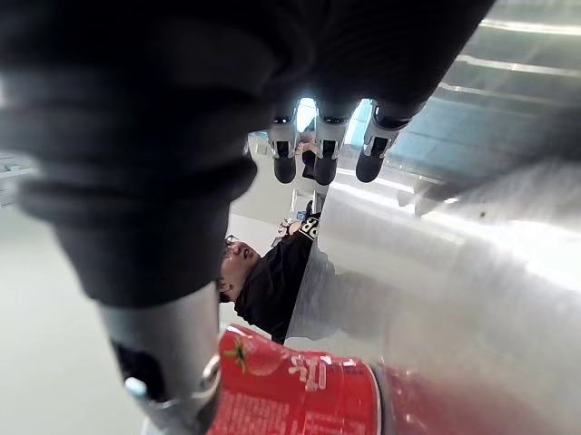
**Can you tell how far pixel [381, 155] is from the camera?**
15.3 cm.

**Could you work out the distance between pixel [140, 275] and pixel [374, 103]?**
10.5 cm.

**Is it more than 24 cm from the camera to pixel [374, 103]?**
No.

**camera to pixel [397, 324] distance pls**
19.1 cm.

